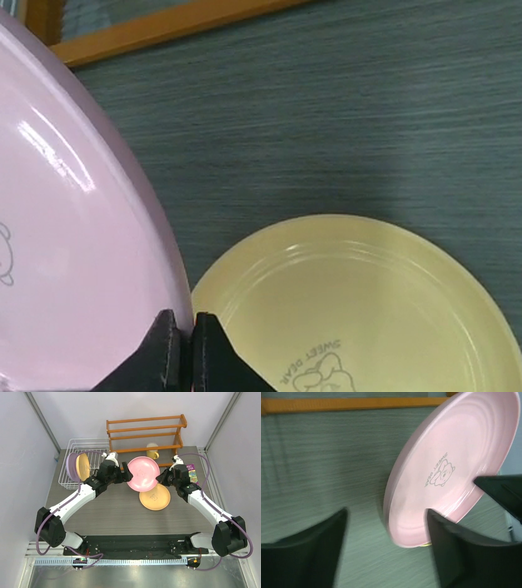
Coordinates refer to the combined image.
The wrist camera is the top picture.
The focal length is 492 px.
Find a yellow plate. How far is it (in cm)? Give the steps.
Position in the image: (360, 328)
Edge pixels: (200, 281), (521, 351)
Span in the image = √((521 − 200)² + (351 − 281)²) = 329 px
Physical span ≈ 17.2 cm
Distance = focal length × physical span / span in the image = 492 × 17.2 / 329 = 25.7 cm
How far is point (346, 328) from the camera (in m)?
0.277
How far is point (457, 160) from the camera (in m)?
0.267
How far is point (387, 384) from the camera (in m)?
0.263
